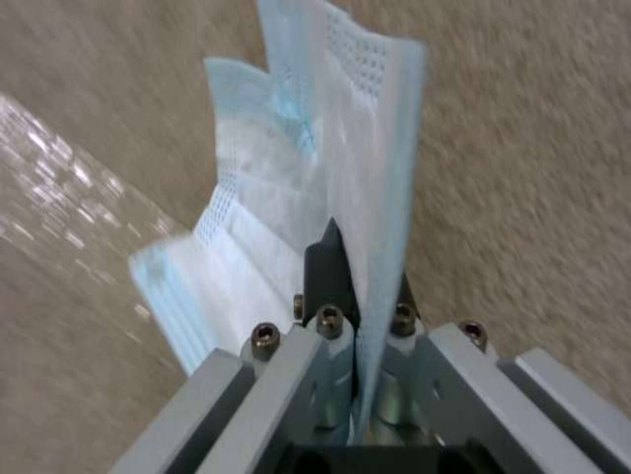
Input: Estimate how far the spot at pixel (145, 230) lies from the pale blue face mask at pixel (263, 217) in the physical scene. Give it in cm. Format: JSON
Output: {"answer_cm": 5.1}
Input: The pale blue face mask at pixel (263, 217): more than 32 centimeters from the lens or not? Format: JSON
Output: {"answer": false}
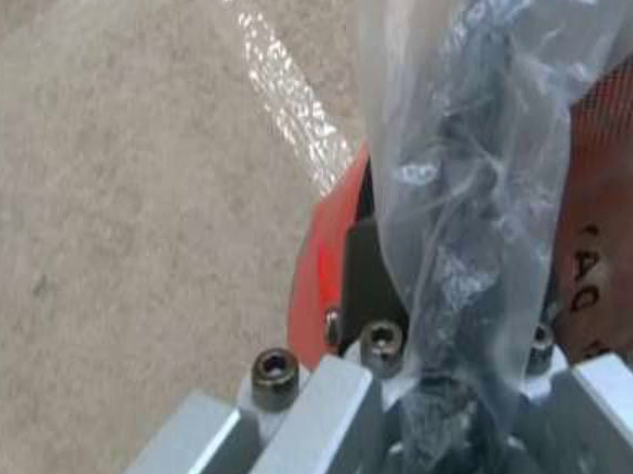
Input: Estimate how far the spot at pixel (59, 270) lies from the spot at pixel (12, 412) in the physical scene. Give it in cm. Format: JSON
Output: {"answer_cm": 8.3}
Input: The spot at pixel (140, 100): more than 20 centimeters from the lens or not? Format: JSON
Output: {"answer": true}
